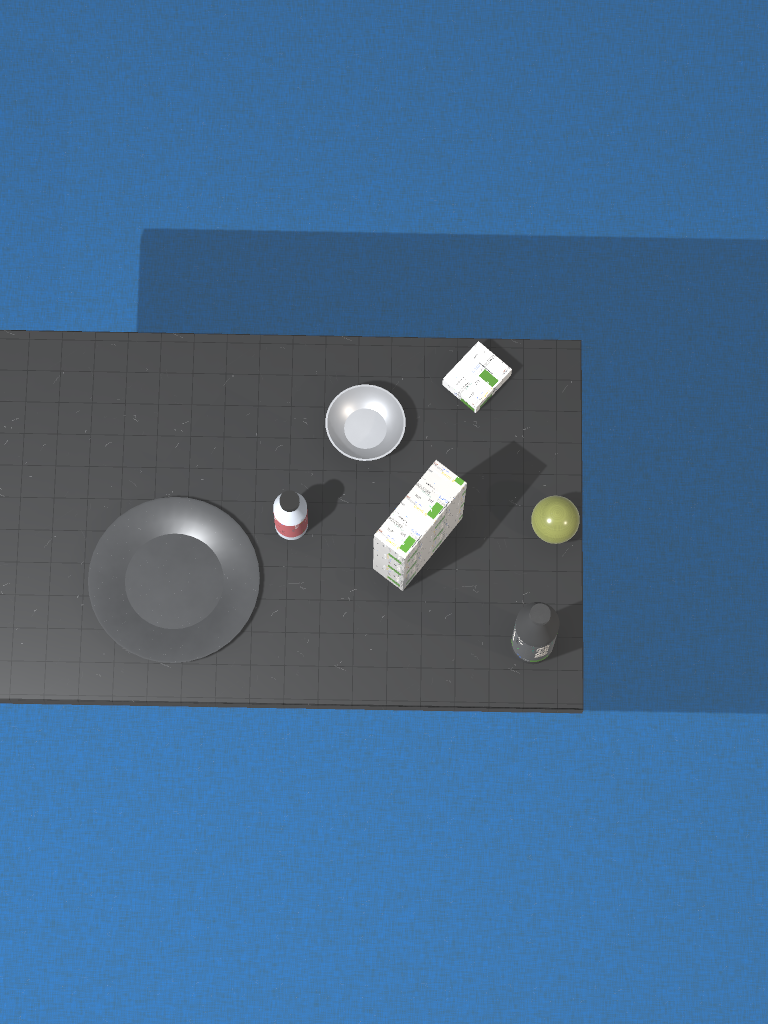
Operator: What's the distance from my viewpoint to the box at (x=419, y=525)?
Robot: 3.94 m.
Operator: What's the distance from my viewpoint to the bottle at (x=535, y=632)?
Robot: 3.93 m.
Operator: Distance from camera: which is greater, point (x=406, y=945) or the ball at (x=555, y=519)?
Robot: Point (x=406, y=945).
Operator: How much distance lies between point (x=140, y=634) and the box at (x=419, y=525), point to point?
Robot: 0.47 m.
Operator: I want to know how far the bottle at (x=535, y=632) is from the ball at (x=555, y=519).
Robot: 0.22 m.
